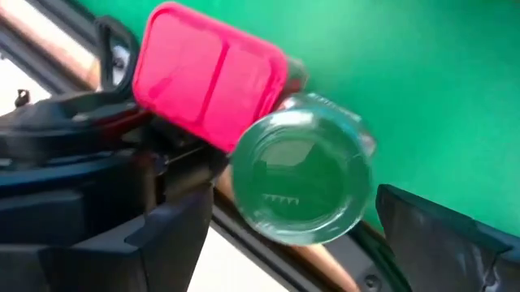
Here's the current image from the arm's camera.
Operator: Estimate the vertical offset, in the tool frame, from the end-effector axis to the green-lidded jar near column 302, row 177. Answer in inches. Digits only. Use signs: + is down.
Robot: -0.5
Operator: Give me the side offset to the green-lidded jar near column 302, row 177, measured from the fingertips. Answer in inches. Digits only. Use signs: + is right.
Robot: 0.2
